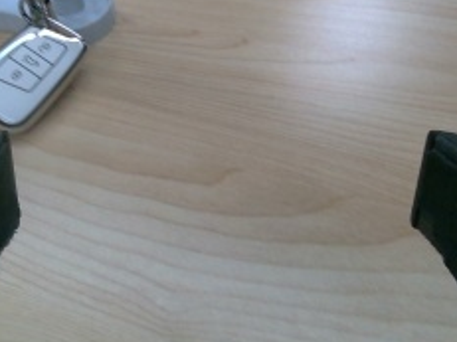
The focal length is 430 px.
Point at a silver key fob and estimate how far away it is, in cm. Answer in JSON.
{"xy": [20, 80], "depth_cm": 22.8}
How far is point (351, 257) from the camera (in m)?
0.184
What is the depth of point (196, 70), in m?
0.259
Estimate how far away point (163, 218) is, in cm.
20.0
